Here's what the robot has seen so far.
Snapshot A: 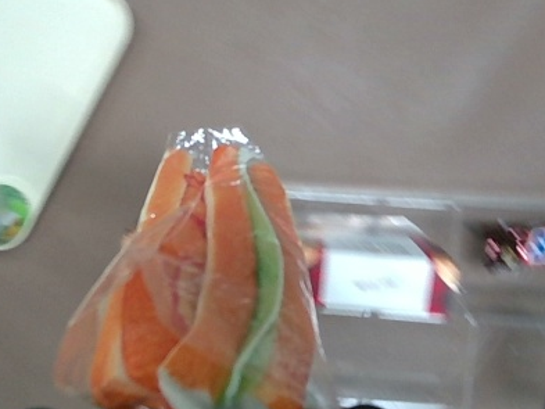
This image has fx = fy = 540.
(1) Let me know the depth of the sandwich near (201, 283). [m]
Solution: 0.123 meters.
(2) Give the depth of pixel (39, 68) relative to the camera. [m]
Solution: 0.478 meters.
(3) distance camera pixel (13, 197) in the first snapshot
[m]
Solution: 0.478 meters.
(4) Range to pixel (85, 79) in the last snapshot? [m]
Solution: 0.477 meters.
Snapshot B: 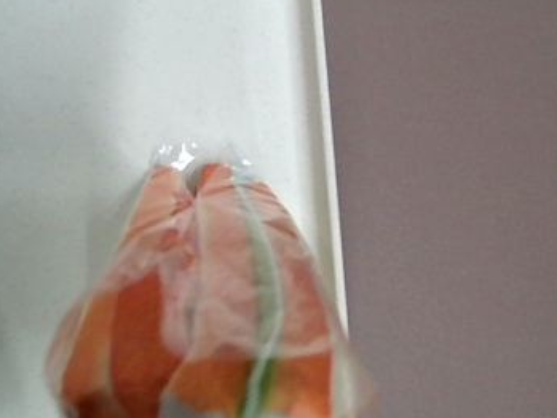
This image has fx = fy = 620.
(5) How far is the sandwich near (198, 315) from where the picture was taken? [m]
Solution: 0.125 meters.
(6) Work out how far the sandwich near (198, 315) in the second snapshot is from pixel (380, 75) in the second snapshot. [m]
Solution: 0.139 meters.
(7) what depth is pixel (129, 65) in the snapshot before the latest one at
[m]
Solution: 0.478 meters.
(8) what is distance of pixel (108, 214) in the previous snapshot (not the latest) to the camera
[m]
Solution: 0.493 meters.
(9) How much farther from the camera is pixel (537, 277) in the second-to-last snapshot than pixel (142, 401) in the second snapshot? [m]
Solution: 0.370 meters.
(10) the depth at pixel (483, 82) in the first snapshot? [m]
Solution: 0.472 meters.
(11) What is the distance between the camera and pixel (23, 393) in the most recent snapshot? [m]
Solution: 0.188 meters.
